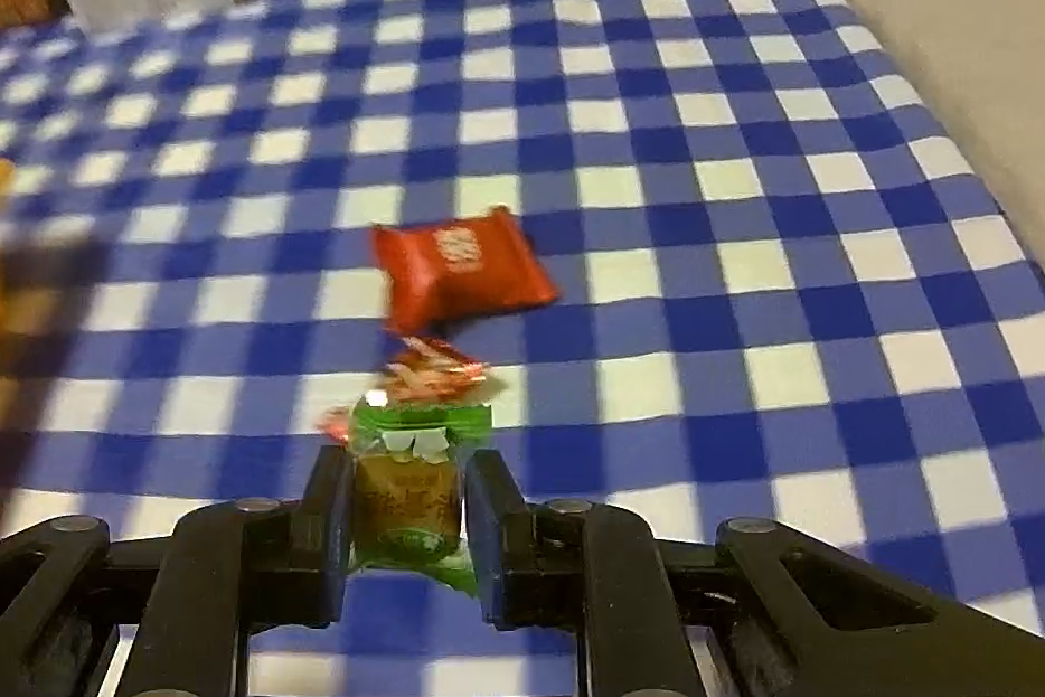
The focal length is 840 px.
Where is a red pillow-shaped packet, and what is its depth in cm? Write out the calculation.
Position in the image: (476, 264)
Opposite edges: (389, 281), (535, 257)
Size in the image = √((535 − 389)² + (281 − 257)²) = 148 px
Real size ≈ 5.9 cm
Depth = focal length × real size ÷ size in the image = 840 × 5.9 ÷ 148 = 33.5 cm
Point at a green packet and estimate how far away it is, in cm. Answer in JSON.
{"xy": [407, 451], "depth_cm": 14.3}
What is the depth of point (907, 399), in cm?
25.5
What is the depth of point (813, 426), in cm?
25.7
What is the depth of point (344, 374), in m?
0.311
